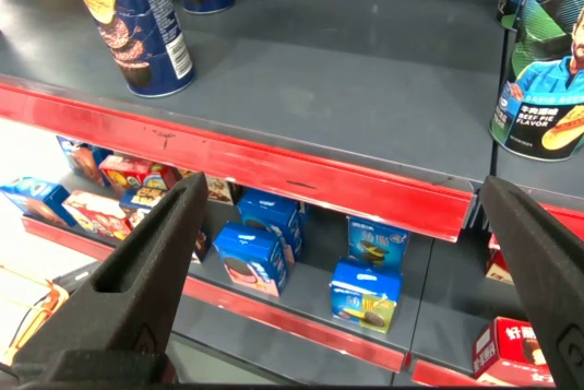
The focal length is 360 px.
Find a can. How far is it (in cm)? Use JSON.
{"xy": [142, 36], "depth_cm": 28.8}
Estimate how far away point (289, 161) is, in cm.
28.7
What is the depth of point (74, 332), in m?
0.064
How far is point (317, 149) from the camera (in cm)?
28.1
